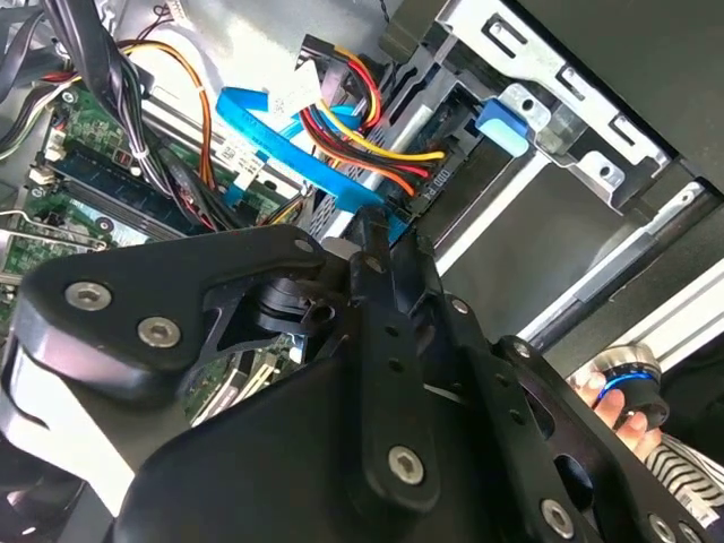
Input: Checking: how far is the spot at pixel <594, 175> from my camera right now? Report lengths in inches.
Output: about 5.7 in
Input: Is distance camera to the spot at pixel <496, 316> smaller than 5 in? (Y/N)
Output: N
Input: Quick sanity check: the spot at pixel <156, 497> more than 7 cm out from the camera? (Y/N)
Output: N
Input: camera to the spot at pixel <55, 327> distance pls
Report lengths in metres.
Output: about 0.062 m
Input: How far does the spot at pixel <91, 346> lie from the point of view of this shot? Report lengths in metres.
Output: about 0.062 m
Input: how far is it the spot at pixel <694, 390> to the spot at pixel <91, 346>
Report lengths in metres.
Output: about 0.848 m
